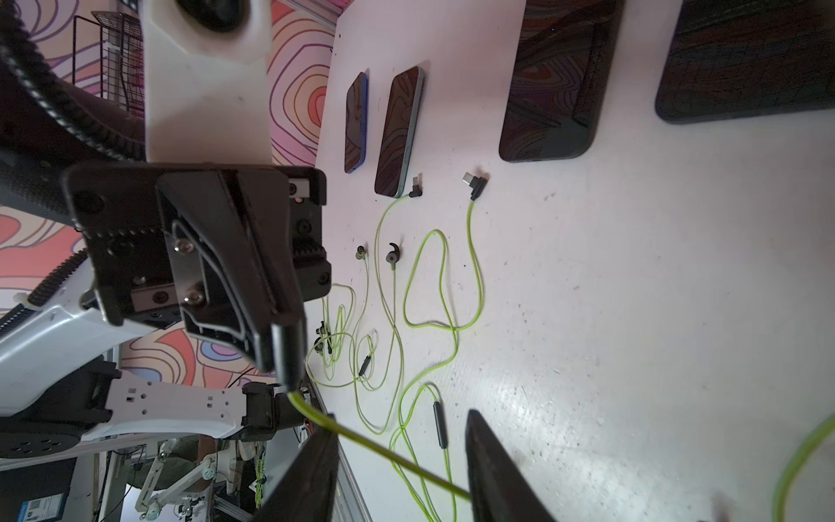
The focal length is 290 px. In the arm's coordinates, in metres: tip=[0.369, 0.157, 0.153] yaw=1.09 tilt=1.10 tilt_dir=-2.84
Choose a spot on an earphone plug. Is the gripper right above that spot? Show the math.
Earphone plug: pixel (288, 366)
Going straight down, the gripper lands at: (600, 385)
Gap right in the picture ≈ -0.014 m
Gap up in the picture ≈ 0.019 m
Picture right, in the arm's axes = (cos(yaw), sin(yaw)) = (cos(1.09), sin(1.09)) = (0.462, 0.887)
Picture up, in the arm's axes = (-sin(yaw), cos(yaw)) = (-0.887, 0.462)
Move = gap right × picture right + gap up × picture up = -0.014 × (0.462, 0.887) + 0.019 × (-0.887, 0.462) = (-0.023, -0.004) m
New position = tip + move = (0.369, 0.157) + (-0.023, -0.004) = (0.346, 0.153) m
Distance to move = √((-0.023)² + (-0.004)²) = 0.023 m
Lined up (within 0.02 m)? 0.023 ≥ 0.02, so no
